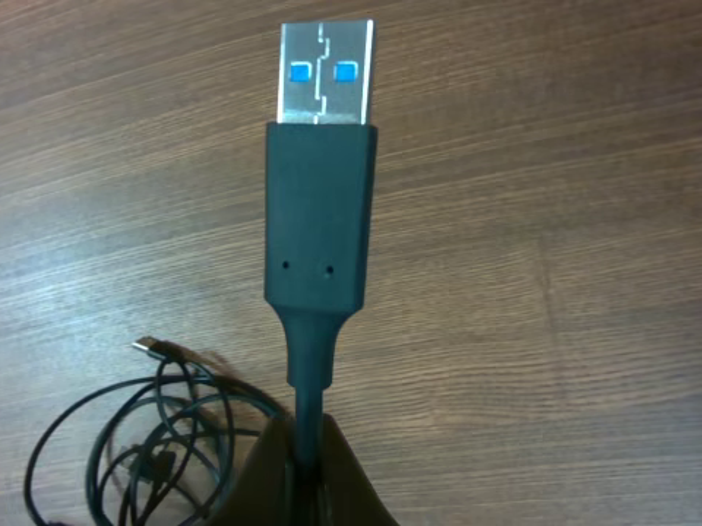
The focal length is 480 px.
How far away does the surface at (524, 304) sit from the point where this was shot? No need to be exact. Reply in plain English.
The surface at (524, 304) sits about 11 inches away.
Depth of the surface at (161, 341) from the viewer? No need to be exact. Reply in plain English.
About 12 inches.
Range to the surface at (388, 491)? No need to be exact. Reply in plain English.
It's about 11 inches away.
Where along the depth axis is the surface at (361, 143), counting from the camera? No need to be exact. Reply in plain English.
I'd say 3 inches.
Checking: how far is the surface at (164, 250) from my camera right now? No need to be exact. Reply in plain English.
12 inches from the camera.
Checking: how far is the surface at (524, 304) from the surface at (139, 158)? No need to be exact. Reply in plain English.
It comes to 11 inches.
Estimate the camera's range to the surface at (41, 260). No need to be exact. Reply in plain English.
Maybe 13 inches.
